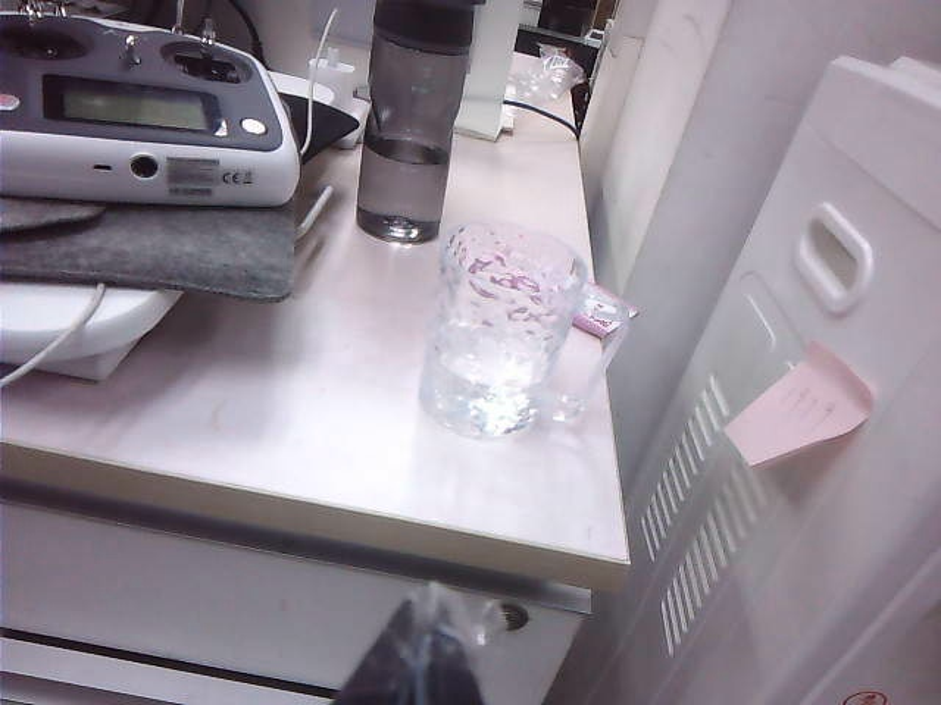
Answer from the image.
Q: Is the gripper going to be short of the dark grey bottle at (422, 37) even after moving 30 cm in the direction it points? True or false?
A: true
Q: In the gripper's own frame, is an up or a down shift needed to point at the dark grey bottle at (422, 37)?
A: up
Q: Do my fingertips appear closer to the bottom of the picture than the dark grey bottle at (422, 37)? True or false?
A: true
